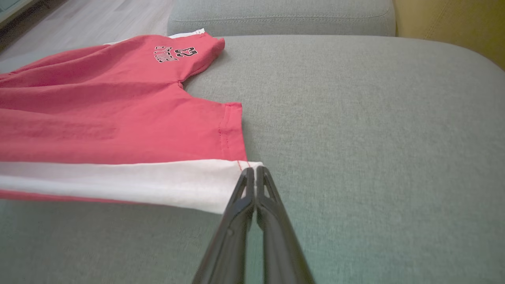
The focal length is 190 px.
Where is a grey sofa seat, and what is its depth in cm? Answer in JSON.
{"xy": [229, 17], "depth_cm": 44.4}
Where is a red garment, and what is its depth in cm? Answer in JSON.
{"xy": [99, 107], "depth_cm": 21.5}
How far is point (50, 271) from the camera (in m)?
0.17
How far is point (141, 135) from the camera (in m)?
0.19
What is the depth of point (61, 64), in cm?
24.1
